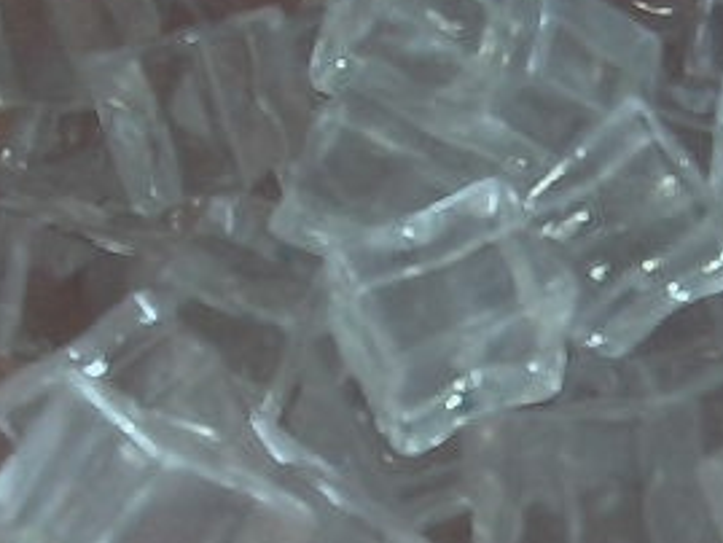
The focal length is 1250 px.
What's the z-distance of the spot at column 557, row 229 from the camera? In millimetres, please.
~140mm
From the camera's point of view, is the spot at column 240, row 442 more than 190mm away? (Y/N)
N
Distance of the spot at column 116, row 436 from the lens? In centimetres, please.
~9.2cm
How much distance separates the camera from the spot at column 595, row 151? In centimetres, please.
~13.3cm
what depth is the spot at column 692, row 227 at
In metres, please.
~0.133m
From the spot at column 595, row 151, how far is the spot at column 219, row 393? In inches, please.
~1.9in
